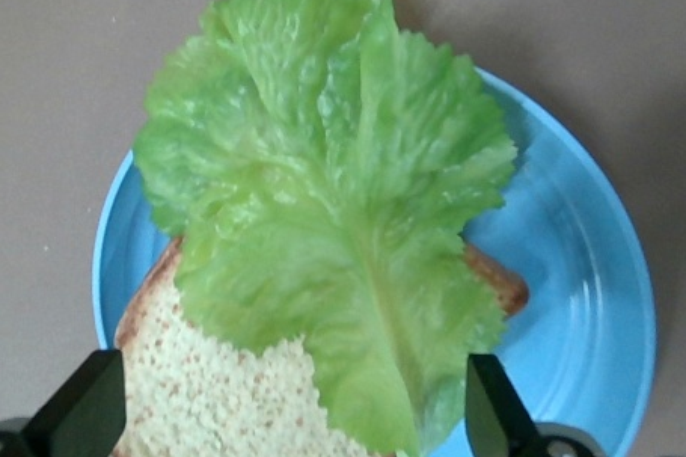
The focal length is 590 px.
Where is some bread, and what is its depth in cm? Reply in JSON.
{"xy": [226, 435], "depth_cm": 19.2}
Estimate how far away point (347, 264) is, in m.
0.16
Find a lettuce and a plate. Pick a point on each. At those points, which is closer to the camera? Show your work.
Lettuce: at (321, 148), depth ≈ 15.3 cm
Plate: at (575, 352), depth ≈ 20.2 cm
Comparison: 15.3 < 20.2
Closer: lettuce
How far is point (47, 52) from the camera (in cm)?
24.5
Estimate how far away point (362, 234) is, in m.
0.15
